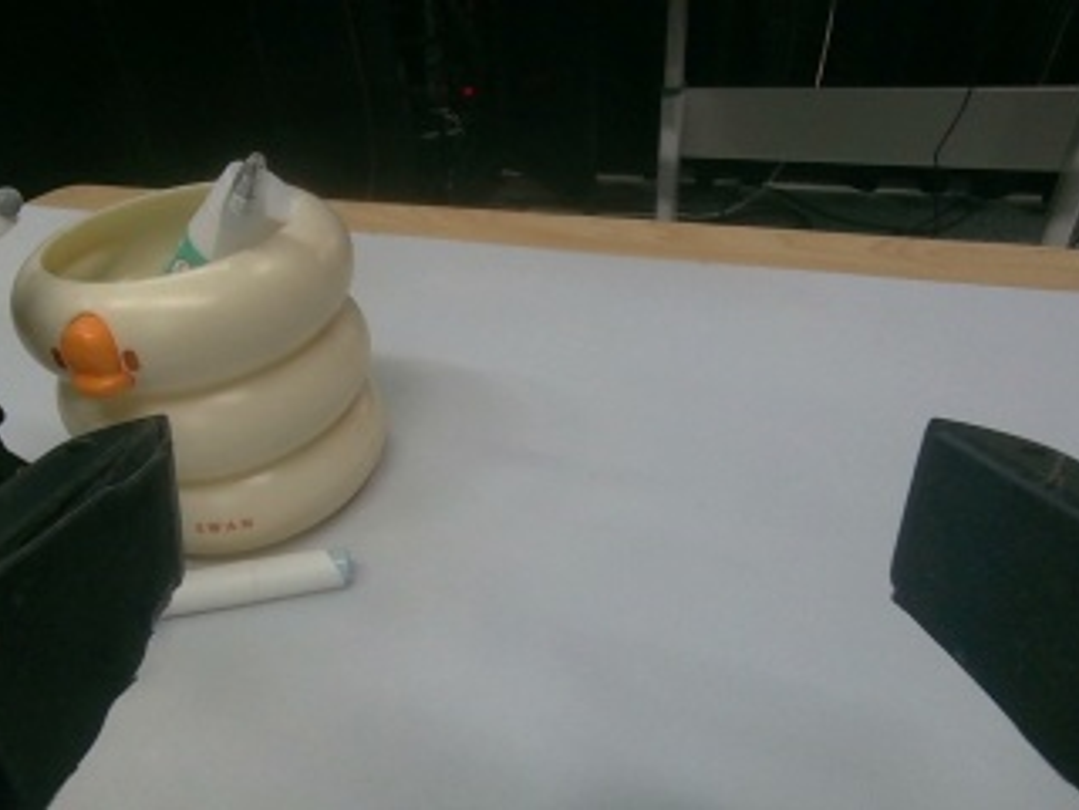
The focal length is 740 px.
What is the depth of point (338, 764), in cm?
18.3
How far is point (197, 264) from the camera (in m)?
0.20
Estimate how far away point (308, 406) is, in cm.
22.6
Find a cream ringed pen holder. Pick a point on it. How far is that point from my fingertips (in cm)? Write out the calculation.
Where the fingertips would meet: pixel (519, 447), depth ≈ 11.2 cm
Cream ringed pen holder: pixel (227, 345), depth ≈ 20.0 cm
Forward = object depth − fingertip depth = 20.0 − 11.2 = 8.8 cm
Right of the fingertips ≈ -7.2 cm
Down from the fingertips ≈ -2.2 cm
Straight-line distance = √(forward² + right² + down²) = √(8.8² + (-7.2)² + (-2.2)²) = 11.6 cm
